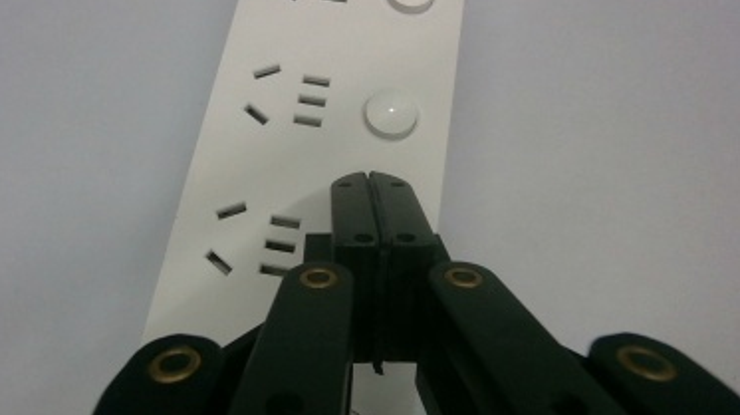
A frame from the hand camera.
**Question:** What distance is the socket group from the camera at?
A) 12 centimeters
B) 3 centimeters
C) 2 centimeters
D) 6 centimeters
**Answer:** A

**Question:** From where this photo was taken, how far away is the round white button?
A) 31 centimeters
B) 20 centimeters
C) 8 centimeters
D) 12 centimeters
**Answer:** D

**Question:** Planning a pinch grasp: is the round white button narrower than the 3 centimeters finger gap?
A) Yes
B) No
**Answer:** A

